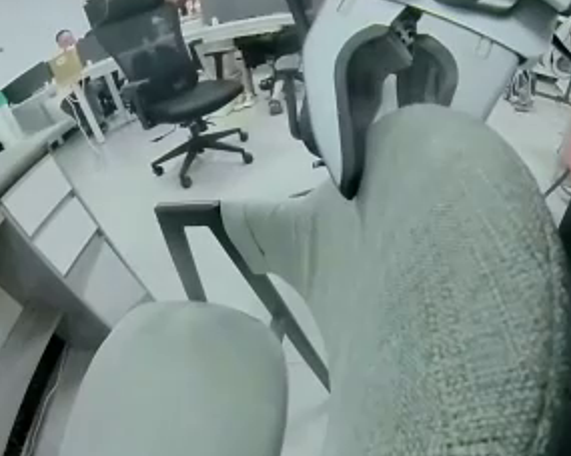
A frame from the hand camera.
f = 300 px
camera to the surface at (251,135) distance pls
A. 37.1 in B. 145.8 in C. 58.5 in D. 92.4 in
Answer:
D
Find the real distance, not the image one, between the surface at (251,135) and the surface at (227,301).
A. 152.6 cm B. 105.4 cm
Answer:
A
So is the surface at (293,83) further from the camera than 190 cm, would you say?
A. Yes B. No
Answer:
B
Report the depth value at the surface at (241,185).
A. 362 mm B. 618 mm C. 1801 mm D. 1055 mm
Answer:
C
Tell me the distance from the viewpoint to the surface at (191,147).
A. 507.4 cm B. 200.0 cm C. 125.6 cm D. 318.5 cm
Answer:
B
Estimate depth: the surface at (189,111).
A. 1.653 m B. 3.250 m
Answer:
A
